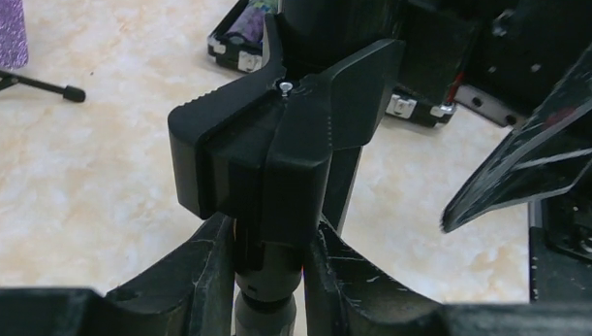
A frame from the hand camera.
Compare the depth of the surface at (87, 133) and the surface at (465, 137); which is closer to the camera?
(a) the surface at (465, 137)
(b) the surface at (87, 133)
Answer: b
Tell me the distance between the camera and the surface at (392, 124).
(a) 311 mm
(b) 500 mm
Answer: b
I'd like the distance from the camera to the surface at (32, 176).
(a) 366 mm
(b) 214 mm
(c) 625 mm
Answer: a
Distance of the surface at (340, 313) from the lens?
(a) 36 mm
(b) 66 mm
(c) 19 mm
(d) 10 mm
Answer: b
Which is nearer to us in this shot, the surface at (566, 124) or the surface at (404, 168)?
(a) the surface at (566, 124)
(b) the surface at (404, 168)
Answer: a
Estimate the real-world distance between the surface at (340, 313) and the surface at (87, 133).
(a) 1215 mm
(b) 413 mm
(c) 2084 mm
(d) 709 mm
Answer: b
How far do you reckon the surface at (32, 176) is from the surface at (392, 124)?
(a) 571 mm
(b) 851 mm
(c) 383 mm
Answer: c
